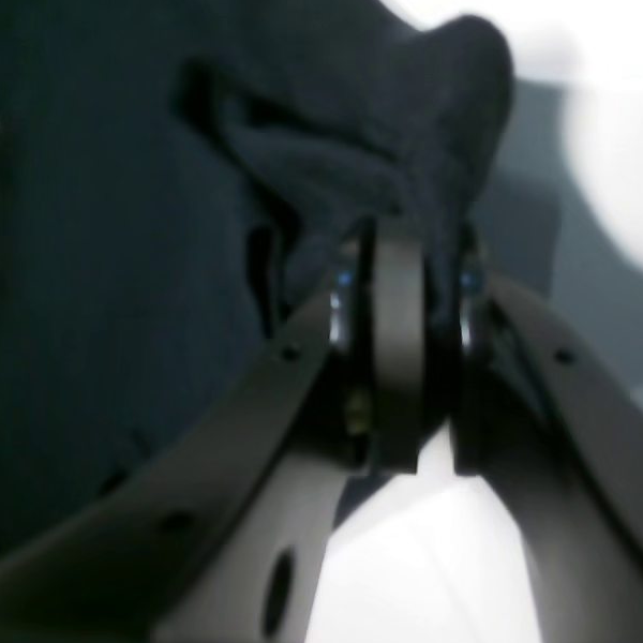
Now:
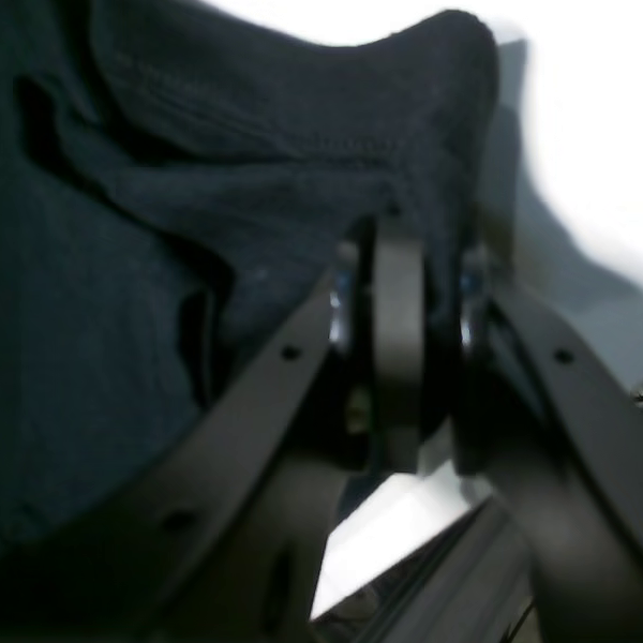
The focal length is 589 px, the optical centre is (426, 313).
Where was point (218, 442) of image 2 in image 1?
on the gripper
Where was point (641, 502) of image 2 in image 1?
on the gripper
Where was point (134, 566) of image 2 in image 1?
on the gripper
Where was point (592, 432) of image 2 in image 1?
on the gripper
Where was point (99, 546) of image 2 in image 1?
on the gripper
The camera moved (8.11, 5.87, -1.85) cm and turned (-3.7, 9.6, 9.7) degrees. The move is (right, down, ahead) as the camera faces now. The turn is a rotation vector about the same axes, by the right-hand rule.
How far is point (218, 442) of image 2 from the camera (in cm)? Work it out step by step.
Same point in image 1: it moves with the camera, so can't triangulate
Estimated depth ≈ 6.8 cm
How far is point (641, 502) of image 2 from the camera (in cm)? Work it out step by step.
Same point in image 1: it moves with the camera, so can't triangulate
Estimated depth ≈ 5.9 cm
